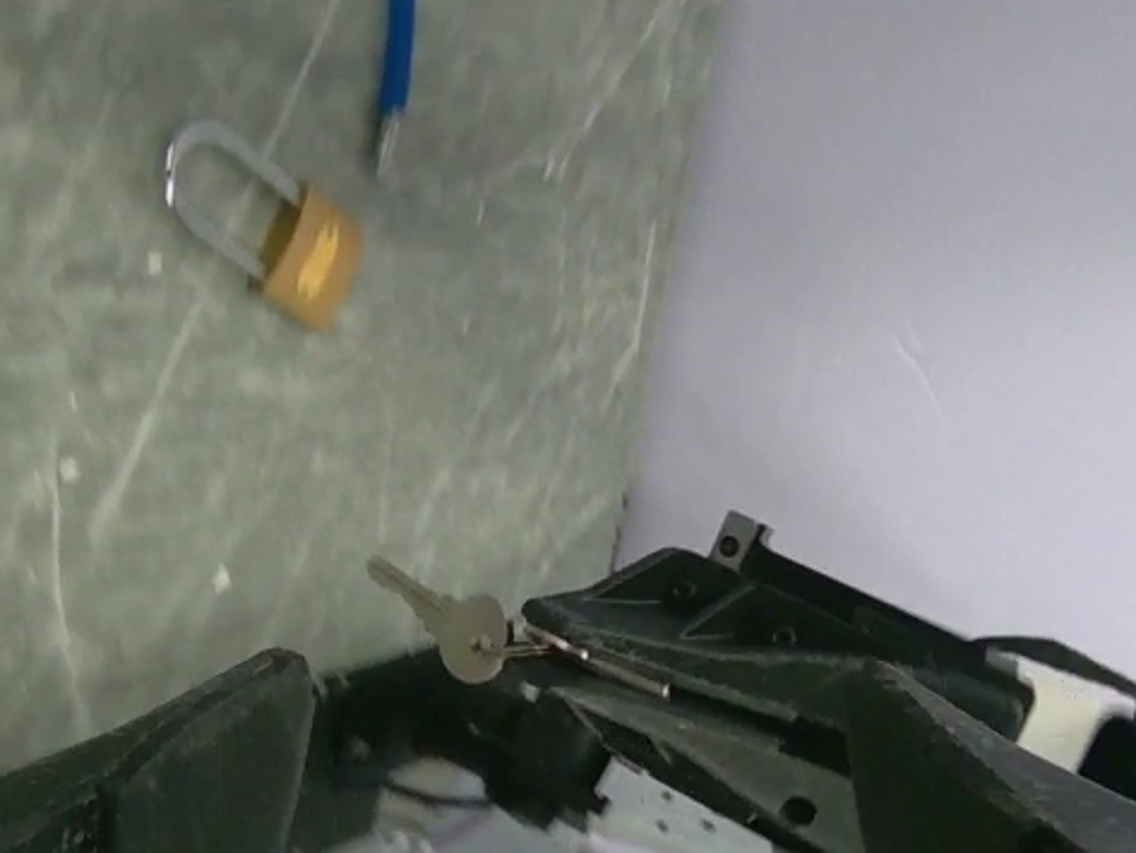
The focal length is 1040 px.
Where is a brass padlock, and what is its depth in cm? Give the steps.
Pixel: (306, 258)
Opposite edges: (166, 157), (349, 285)
Span in pixels = sqrt((349 - 166)^2 + (285 - 157)^2) = 223 px
True span ≈ 10.2 cm
Distance = focal length * true span / span in pixels = 1040 * 10.2 / 223 = 47.6 cm
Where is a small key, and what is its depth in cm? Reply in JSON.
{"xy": [462, 623], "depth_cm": 22.6}
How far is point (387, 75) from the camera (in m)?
0.524
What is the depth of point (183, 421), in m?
0.479
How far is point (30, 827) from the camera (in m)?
0.083
